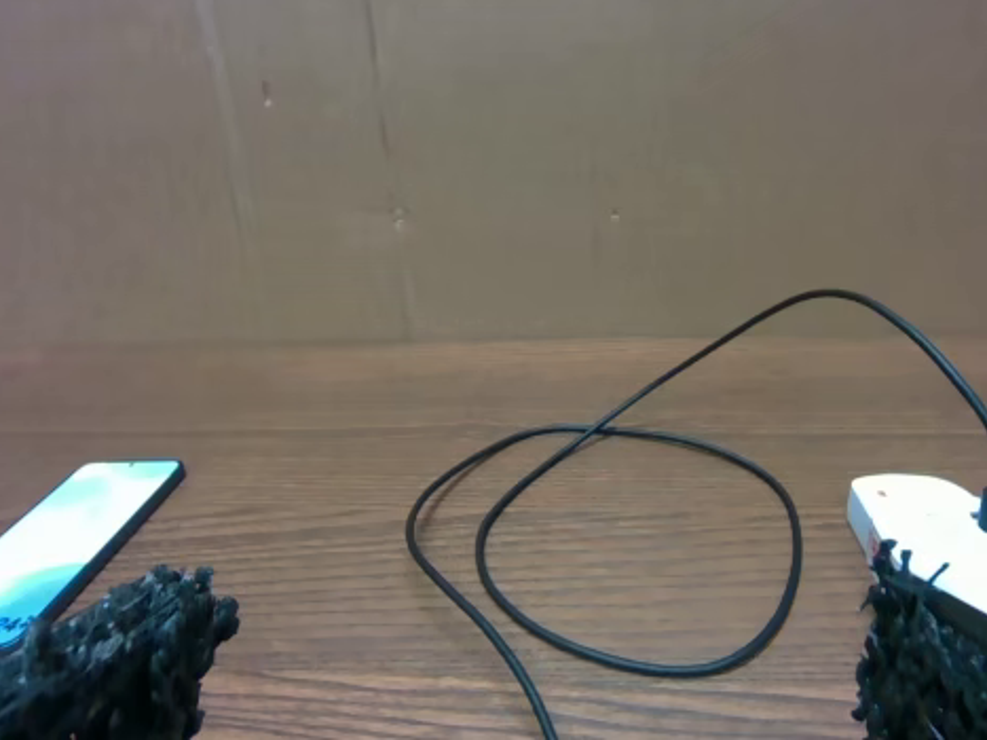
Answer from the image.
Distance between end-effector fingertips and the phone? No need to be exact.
0.43 m.
